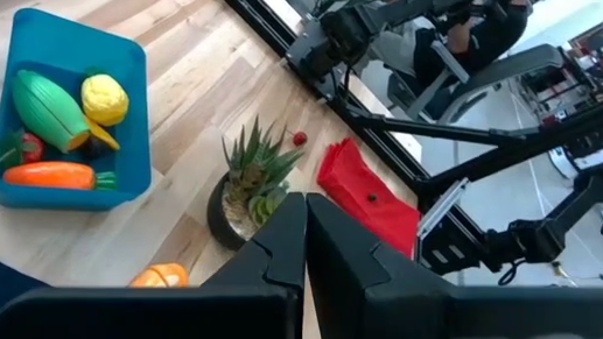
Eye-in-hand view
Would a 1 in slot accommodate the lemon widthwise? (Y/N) N.
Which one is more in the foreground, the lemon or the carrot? The carrot.
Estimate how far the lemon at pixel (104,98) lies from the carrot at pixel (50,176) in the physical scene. 3.9 in.
